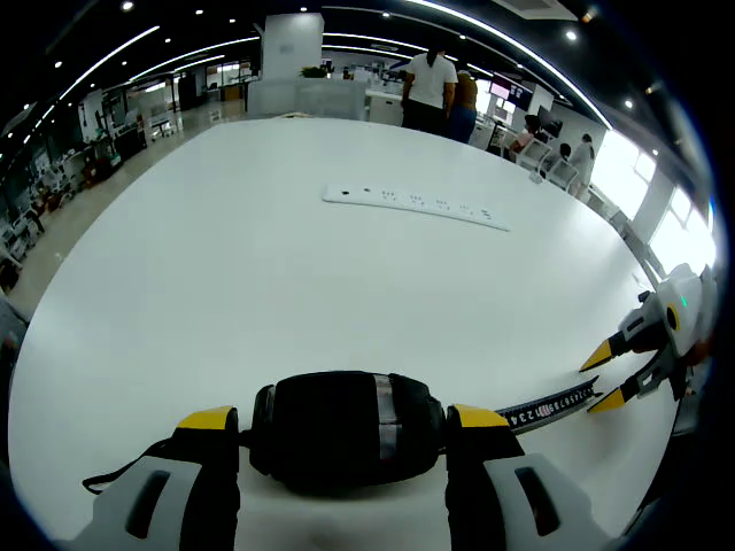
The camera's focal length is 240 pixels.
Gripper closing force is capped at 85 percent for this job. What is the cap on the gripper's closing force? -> The closing force is capped at 85 percent.
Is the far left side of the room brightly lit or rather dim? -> Rather dim
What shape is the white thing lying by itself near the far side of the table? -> It is a long, narrow bar.
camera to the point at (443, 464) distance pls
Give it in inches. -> I'd say 4.9 inches.
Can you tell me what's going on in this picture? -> A gripper holds a bulky black object over a white table while another gripper at the right is by a strip with numbers on it, with people in an office behind.
